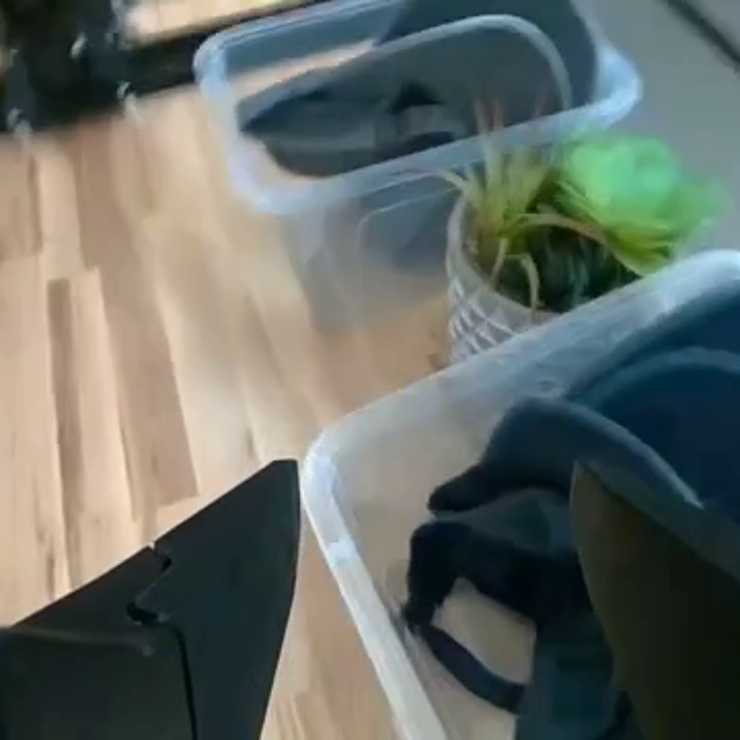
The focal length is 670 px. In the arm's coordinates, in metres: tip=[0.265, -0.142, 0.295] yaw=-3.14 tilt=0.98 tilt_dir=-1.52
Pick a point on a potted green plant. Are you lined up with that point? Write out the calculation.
Potted green plant: pixel (580, 214)
Going straight down, the gripper lands at: (446, 735)
Gap right in the picture ~ 0.076 m
Gap up in the picture ~ 0.207 m
Picture right, in the arm's axes = (cos(yaw), sin(yaw)) = (cos(-3.14), sin(-3.14)) = (-1.000, -0.002)
Picture up, in the arm's axes = (-sin(yaw), cos(yaw)) = (0.002, -1.000)
Move = gap right * picture right + gap up * picture up = 0.076 * (-1.000, -0.002) + 0.207 * (0.002, -1.000) = (-0.076, -0.207) m
Goal = tip + move = (0.265, -0.142) + (-0.076, -0.207) = (0.189, -0.349) m
Length of the move = sqrt((-0.076)**2 + (-0.207)**2) = 0.221 m
Lined up (within 0.02 m)? 0.221 >= 0.02, so no
